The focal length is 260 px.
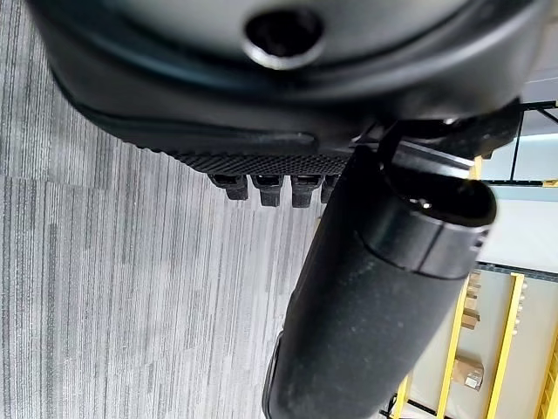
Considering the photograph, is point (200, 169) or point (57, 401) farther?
point (57, 401)

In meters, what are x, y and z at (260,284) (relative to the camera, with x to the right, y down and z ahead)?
(-0.134, 0.263, 1.107)

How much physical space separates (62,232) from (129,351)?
0.351 meters

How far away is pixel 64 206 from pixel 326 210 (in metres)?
0.639

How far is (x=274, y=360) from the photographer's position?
0.104 meters

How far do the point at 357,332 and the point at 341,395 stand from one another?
26 mm

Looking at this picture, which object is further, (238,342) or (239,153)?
(238,342)

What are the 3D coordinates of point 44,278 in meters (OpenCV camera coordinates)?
(-0.486, 0.112, 0.514)

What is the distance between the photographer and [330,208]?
0.253ft

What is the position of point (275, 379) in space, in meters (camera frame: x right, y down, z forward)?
(-0.006, 0.057, 0.095)

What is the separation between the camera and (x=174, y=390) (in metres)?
0.825

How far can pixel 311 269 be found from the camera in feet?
0.266

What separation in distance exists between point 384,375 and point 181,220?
0.752 metres

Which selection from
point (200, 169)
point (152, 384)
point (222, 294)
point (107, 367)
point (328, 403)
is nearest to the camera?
point (328, 403)

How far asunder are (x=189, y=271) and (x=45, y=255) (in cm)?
34.3

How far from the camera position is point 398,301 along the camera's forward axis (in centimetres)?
6.8

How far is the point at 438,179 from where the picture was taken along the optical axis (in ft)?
0.213

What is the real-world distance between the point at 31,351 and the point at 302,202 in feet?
2.178

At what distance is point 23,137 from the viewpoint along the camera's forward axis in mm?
455

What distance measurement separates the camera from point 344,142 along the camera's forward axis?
2.57 inches

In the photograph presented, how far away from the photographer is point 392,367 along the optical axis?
0.077 m

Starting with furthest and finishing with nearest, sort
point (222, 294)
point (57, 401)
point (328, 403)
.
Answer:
point (222, 294) → point (57, 401) → point (328, 403)

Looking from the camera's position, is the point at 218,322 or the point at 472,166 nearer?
the point at 472,166
